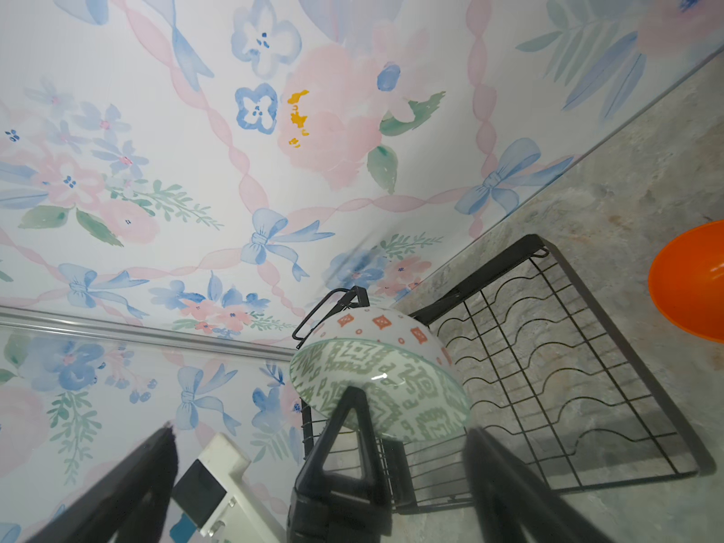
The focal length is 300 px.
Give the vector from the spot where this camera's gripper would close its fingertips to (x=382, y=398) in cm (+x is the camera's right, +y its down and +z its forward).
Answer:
(2.9, 4.5, 15.5)

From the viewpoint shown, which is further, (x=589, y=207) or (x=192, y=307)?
(x=192, y=307)

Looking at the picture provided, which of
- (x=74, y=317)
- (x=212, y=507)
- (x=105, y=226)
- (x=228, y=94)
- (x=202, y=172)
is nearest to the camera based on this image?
(x=212, y=507)

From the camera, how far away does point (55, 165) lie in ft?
1.220

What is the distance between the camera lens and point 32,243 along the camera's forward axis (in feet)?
1.482

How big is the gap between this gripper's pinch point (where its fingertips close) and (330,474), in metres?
0.142

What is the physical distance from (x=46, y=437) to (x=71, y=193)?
0.455 meters

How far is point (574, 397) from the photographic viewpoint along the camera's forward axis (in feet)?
1.425

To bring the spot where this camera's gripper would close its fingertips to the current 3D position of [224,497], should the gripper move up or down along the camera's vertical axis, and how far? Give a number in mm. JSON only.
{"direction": "down", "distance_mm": 89}

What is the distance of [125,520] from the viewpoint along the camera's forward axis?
5.8 centimetres

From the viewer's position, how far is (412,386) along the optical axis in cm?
23.3

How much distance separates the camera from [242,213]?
498mm

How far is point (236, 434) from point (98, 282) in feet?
1.508

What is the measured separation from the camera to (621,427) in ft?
1.297

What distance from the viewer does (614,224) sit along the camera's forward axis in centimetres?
46.5

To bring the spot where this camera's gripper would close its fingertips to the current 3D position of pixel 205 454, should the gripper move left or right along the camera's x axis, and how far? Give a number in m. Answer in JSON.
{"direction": "left", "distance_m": 0.095}

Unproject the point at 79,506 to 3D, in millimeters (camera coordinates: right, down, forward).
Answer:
(-57, 45, 54)

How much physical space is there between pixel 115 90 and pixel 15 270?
436 millimetres

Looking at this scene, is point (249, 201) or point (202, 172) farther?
point (249, 201)

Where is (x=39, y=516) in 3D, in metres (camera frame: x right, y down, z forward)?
(-0.559, 0.401, 0.452)

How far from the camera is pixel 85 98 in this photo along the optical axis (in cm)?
32.4

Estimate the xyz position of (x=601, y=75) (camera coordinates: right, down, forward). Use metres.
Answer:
(0.302, -0.235, 0.438)

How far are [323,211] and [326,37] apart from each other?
24.1cm

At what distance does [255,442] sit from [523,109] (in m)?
0.844

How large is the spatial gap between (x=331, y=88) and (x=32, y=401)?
0.774 metres

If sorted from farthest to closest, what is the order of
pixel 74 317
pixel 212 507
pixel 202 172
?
pixel 74 317 > pixel 202 172 > pixel 212 507
